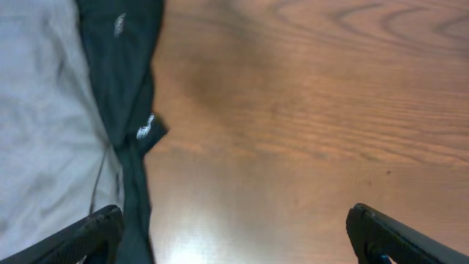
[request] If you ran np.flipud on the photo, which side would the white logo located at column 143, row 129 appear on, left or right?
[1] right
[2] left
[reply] [2]
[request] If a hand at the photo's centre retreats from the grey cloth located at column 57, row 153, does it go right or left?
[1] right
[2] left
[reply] [1]
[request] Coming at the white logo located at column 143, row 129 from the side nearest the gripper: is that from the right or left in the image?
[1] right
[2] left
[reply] [1]
